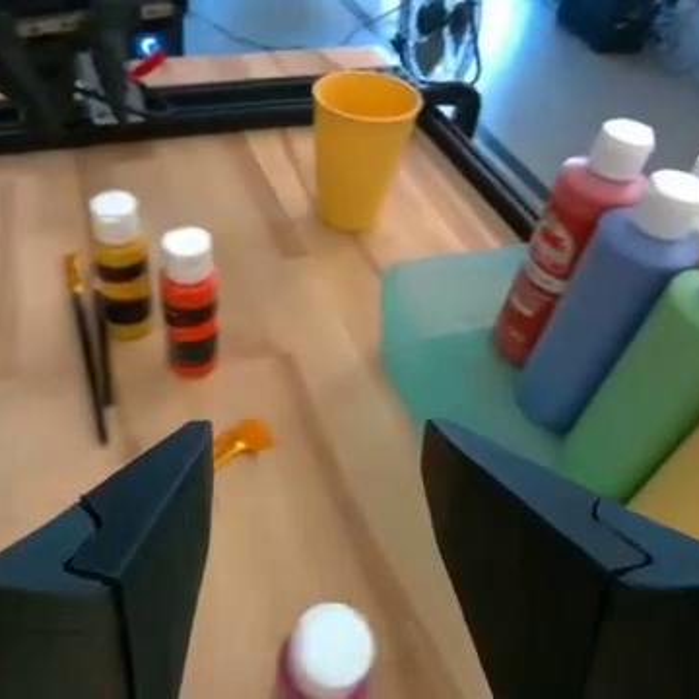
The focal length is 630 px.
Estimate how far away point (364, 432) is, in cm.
38.1
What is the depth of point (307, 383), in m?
0.405
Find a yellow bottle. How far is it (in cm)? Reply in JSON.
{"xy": [117, 243], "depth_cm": 37.2}
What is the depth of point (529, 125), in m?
2.373
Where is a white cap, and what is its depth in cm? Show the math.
Pixel: (334, 639)
Edges: (290, 650), (375, 650)
Size in the image = 375 - 290 = 85 px
Actual size ~ 2.7 cm
Depth = focal length * actual size / size in the image = 630 * 2.7 / 85 = 20.0 cm
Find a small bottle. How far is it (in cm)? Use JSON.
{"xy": [645, 245], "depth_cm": 29.6}
